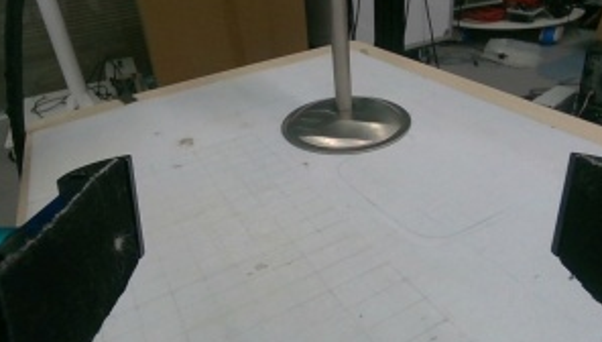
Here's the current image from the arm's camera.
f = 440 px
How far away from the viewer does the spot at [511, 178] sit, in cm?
Its depth is about 38.8 centimeters.

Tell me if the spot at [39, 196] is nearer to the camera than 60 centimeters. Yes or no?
Yes

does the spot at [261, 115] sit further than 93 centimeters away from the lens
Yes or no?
No

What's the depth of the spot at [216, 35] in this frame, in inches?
About 83.8 inches.

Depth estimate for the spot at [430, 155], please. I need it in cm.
Maybe 43.3 centimeters.

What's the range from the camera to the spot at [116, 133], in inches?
21.9 inches from the camera.

